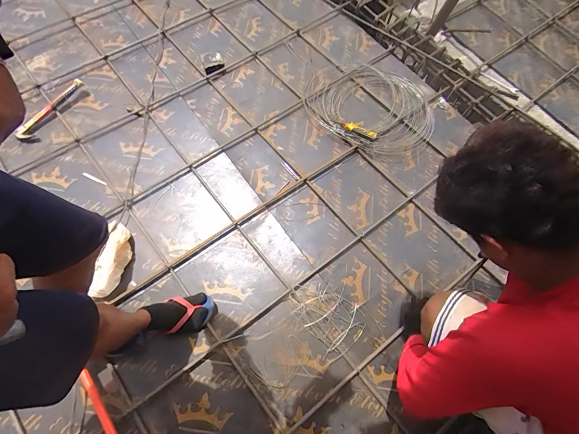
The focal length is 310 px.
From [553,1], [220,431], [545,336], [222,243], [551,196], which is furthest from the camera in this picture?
[553,1]

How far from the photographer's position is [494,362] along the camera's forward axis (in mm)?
508

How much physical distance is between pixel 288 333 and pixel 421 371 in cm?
44.3

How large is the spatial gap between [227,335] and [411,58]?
1471 millimetres

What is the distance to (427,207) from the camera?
1.141 m

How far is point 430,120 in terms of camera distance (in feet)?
4.141

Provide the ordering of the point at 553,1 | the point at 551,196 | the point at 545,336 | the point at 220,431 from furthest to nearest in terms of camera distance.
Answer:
the point at 553,1
the point at 220,431
the point at 545,336
the point at 551,196

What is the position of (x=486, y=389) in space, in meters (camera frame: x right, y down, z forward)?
(0.333, 0.290, 0.525)

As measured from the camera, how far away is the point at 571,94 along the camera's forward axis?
53.98 inches

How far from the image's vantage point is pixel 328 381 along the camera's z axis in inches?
36.23

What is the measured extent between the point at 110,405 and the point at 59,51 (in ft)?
5.203

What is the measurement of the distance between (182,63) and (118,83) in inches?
11.30

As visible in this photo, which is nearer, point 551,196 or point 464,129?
point 551,196

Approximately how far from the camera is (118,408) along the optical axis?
34.62 inches

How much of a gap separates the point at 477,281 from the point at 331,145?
721 millimetres

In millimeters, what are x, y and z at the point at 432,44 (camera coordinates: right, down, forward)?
(654, -793, 1424)

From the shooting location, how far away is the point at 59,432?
2.782 feet

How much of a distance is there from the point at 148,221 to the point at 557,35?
198.5cm

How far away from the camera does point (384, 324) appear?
0.985 metres

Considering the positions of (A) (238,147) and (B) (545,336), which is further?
(A) (238,147)

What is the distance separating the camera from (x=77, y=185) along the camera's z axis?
1134mm

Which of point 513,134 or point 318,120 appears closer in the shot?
point 513,134

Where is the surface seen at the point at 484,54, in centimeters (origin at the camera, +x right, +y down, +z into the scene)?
(90.3, -75.5, 143.9)
